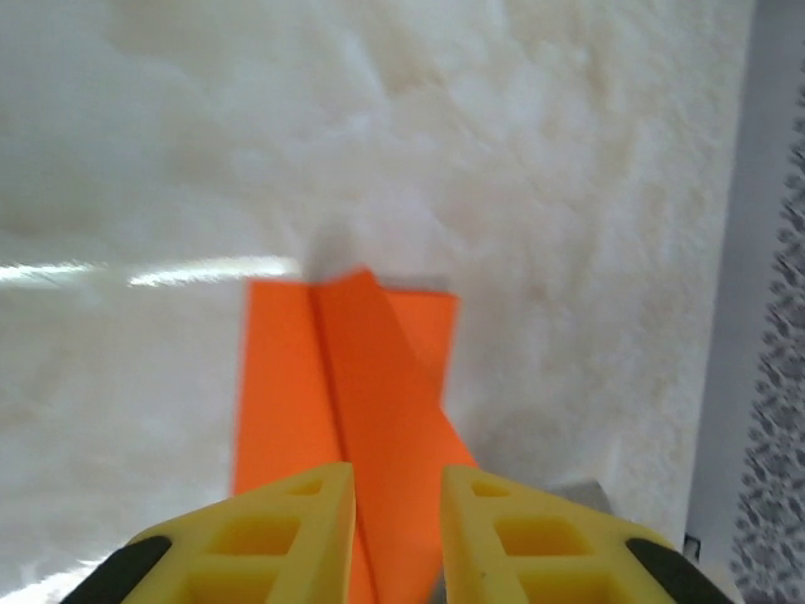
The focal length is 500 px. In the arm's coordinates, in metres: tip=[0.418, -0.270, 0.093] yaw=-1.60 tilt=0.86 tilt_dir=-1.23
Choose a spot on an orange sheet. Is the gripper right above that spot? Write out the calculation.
Orange sheet: at (347, 352)
Spot straight below the gripper: (208, 390)
Offset right in the image ≈ 0.047 m
Offset up in the image ≈ 0.003 m
Image right, in the arm's axes = (cos(yaw), sin(yaw)) = (cos(-1.60), sin(-1.60)) = (-0.029, -1.000)
Image up, in the arm's axes = (-sin(yaw), cos(yaw)) = (1.000, -0.029)
Move = offset right × image right + offset up × image up = 0.047 × (-0.029, -1.000) + 0.003 × (1.000, -0.029) = (0.002, -0.047) m
Target = tip + move = (0.418, -0.270) + (0.002, -0.047) = (0.420, -0.317) m
Length of the move = √(0.002² + (-0.047)²) = 0.047 m
Lined up (within 0.02 m)? 0.047 ≥ 0.02, so no
